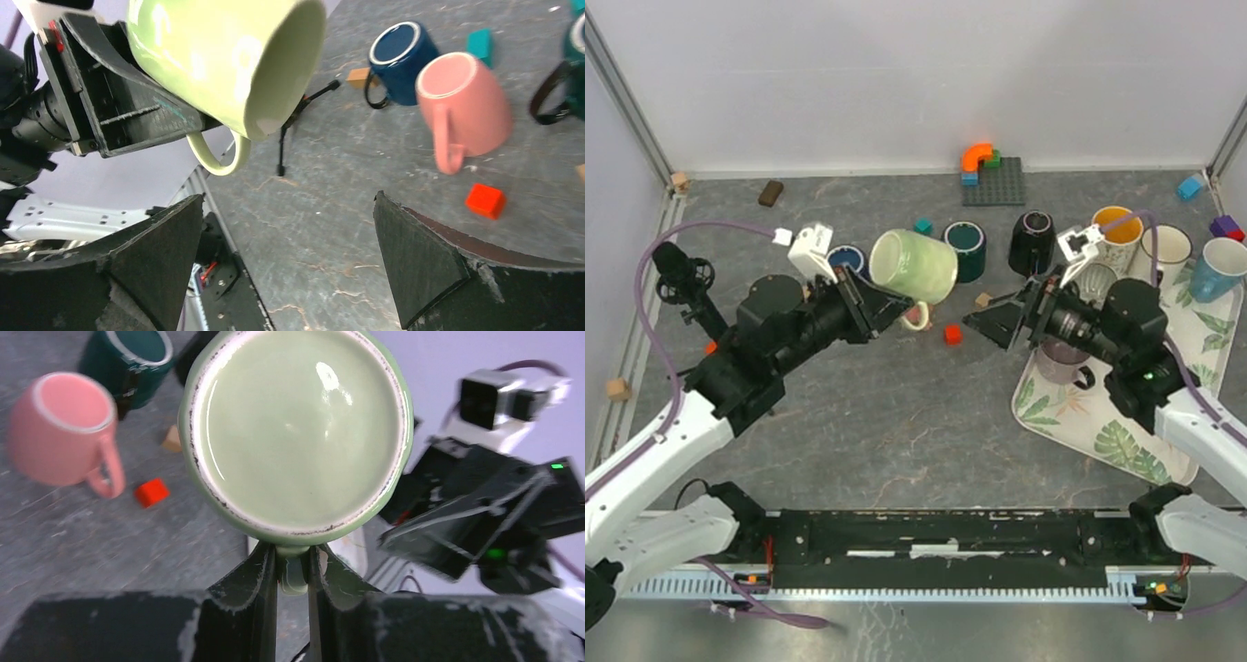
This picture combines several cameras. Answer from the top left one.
Prompt: The pink mug located at 469,104: how long, in cm? No need to be exact.
Response: 12

